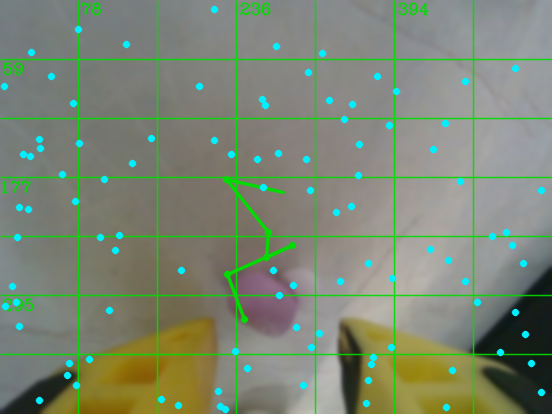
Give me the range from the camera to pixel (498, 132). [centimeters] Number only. 11.2
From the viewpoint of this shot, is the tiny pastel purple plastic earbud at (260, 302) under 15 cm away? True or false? True.
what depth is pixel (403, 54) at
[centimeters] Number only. 8.3
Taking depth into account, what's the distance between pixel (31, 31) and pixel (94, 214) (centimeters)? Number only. 3.4
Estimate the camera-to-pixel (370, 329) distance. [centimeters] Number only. 8.1
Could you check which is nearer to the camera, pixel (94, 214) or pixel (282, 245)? pixel (94, 214)
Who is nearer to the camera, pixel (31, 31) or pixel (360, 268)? pixel (31, 31)
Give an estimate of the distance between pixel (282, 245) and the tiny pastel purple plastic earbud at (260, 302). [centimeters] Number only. 1.8
